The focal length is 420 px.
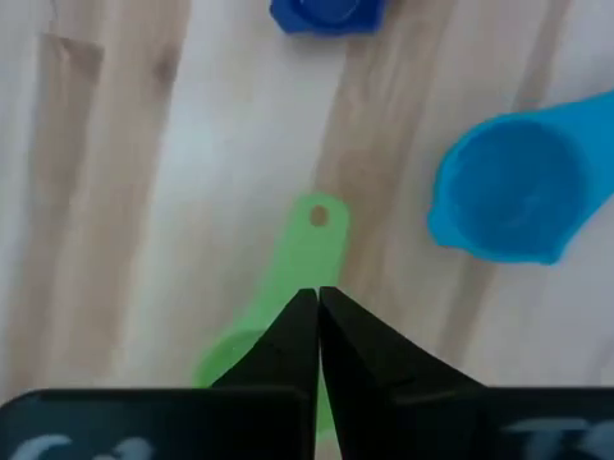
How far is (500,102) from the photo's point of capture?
221 millimetres

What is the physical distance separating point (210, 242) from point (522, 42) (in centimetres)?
19.4

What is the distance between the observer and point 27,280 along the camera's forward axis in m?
0.239

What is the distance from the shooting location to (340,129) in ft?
0.738

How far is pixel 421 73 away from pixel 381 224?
81 millimetres

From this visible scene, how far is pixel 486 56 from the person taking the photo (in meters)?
0.219

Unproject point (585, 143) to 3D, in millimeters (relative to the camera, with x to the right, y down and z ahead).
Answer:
(121, -38, 189)

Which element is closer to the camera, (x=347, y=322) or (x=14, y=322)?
(x=347, y=322)

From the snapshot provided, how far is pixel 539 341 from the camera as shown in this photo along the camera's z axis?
0.233 metres

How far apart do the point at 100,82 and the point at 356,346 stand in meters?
0.224

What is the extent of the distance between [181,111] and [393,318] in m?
0.165

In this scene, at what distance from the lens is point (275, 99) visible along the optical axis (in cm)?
22.4

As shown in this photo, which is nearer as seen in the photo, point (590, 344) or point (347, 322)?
point (347, 322)

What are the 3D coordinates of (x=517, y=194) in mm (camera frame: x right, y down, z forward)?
(98, -16, 201)

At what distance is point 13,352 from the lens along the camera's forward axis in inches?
9.60

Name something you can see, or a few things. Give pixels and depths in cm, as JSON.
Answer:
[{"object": "light blue cup", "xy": [504, 179], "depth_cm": 20.1}, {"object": "green cup", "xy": [303, 262], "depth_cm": 22.8}]

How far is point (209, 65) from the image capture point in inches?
8.79

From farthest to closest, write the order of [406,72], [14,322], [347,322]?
1. [14,322]
2. [406,72]
3. [347,322]
